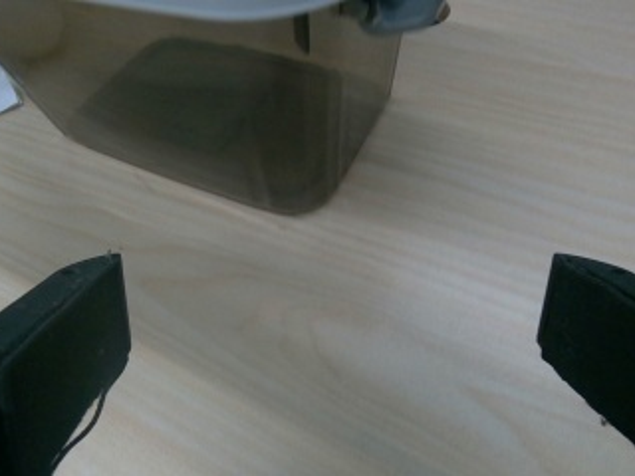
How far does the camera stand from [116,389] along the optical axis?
0.183 metres

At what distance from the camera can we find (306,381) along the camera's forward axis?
0.182m

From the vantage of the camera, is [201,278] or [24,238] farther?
[24,238]

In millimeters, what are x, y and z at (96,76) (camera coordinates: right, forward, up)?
(-101, 191, 74)

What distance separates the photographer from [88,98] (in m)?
0.213

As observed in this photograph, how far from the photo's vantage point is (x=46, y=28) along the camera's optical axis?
6.88 inches

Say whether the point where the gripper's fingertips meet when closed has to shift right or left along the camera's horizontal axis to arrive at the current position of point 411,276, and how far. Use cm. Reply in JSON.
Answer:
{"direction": "right", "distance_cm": 4.1}

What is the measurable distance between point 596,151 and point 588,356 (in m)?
0.205

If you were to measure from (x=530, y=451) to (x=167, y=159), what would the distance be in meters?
0.212

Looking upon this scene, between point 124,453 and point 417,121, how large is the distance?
229mm

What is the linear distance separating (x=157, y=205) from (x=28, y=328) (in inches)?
7.43

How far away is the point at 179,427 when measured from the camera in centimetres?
17.4

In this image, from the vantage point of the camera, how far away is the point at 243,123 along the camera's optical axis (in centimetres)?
17.6

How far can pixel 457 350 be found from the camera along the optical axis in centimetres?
18.6

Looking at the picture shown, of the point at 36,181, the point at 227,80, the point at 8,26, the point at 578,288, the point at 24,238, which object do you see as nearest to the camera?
the point at 578,288

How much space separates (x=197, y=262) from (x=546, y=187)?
0.185 m

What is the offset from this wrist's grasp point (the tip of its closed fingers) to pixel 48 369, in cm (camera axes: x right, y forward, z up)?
(-4.3, -5.1, -1.3)

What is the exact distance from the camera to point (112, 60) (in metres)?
0.174

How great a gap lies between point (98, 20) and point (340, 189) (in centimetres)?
13.6

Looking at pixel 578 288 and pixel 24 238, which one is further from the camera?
pixel 24 238

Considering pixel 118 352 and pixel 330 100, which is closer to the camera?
pixel 118 352

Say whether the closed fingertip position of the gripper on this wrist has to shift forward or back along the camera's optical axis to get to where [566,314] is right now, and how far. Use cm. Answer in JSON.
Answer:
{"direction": "back", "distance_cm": 3.1}

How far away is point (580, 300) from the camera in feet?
0.257

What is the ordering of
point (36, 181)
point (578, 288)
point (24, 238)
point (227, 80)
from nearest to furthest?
point (578, 288), point (227, 80), point (24, 238), point (36, 181)

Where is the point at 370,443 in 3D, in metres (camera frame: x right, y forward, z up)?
(0.020, 0.168, -0.079)

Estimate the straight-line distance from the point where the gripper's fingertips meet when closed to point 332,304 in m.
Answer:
0.091

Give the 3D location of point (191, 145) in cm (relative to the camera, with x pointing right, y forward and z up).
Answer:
(-6.1, 20.7, 4.5)
